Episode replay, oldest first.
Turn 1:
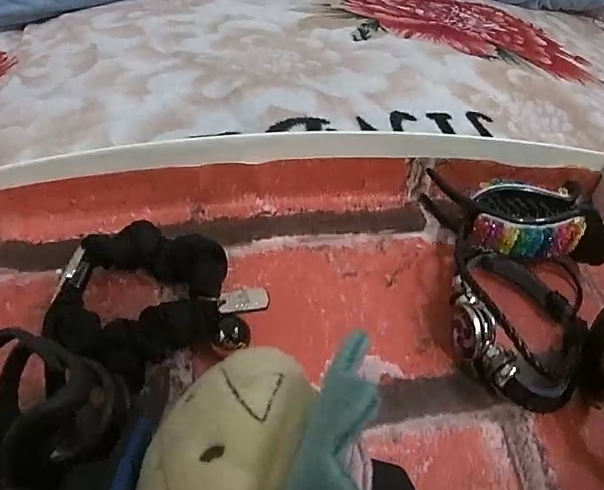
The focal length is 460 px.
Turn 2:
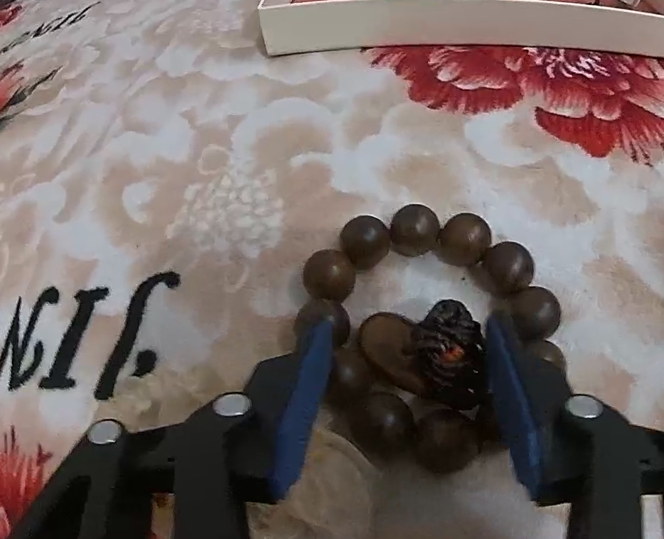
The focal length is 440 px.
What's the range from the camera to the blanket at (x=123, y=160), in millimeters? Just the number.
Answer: 220
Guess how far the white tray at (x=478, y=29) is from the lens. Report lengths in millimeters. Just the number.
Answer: 227
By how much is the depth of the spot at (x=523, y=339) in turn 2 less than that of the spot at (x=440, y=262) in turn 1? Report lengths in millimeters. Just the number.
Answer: 50
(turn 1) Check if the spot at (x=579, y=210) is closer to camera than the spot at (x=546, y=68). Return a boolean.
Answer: true
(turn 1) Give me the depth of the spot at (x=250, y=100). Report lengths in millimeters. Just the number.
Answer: 263
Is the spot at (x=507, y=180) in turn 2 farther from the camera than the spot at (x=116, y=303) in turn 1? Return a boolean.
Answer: true
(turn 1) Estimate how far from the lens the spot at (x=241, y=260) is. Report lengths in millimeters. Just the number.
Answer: 173
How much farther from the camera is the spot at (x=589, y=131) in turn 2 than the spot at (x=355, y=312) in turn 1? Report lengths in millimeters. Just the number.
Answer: 27
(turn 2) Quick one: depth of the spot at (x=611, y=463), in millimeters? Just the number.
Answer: 55
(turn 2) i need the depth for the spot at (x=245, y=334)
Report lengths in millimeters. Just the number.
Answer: 158
